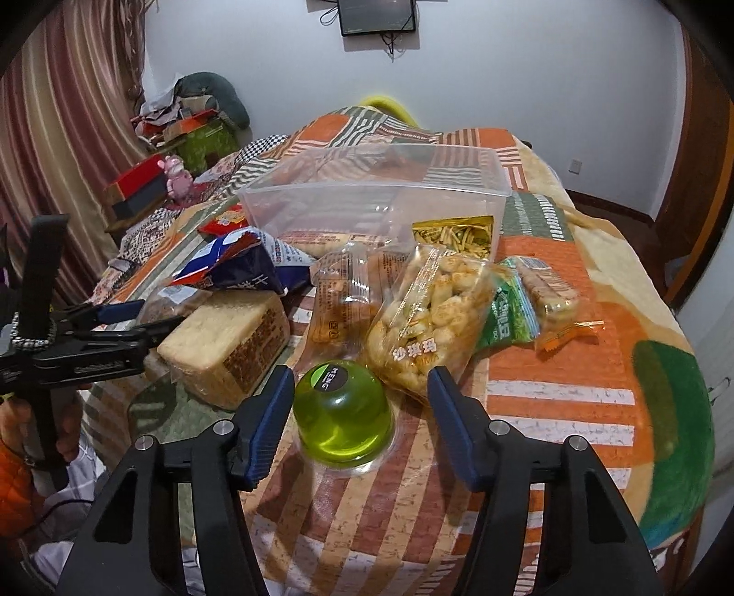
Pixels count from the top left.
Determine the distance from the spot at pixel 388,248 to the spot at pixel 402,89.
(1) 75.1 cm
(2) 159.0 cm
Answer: 2
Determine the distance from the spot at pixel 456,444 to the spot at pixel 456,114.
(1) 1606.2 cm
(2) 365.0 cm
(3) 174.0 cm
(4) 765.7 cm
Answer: 3
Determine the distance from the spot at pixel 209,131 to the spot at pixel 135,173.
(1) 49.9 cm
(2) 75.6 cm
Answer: 2
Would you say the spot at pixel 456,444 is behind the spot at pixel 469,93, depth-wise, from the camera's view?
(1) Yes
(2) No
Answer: 2
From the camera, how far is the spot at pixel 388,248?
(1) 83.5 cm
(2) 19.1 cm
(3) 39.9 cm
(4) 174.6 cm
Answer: 2
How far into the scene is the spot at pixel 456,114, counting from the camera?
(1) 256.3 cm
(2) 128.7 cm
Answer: 2
